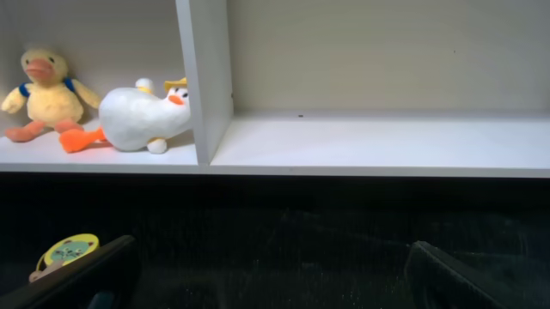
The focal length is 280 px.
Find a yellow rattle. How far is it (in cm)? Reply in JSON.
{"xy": [69, 252], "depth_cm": 29.7}
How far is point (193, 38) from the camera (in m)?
0.263
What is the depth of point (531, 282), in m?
0.268
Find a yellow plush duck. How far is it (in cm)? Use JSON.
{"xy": [38, 86], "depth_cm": 38.8}
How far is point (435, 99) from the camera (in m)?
0.455
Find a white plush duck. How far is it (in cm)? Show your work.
Pixel: (142, 116)
Edge pixels: (124, 88), (125, 151)
Apparent size = sqrt((125 - 124)^2 + (151 - 88)^2) = 63 px
Actual size: about 7.6 cm
Depth = focal length * actual size / apparent size = 280 * 7.6 / 63 = 33.8 cm
